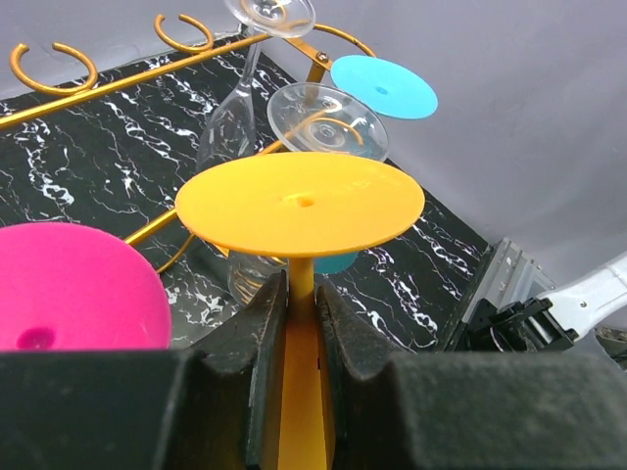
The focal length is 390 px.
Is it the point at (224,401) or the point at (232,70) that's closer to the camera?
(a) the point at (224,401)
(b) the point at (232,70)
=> (a) the point at (224,401)
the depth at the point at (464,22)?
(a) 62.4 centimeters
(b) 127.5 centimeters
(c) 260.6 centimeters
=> (a) 62.4 centimeters
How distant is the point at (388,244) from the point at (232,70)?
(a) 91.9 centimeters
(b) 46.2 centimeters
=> (b) 46.2 centimeters
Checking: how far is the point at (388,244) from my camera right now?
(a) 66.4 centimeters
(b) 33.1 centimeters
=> (a) 66.4 centimeters
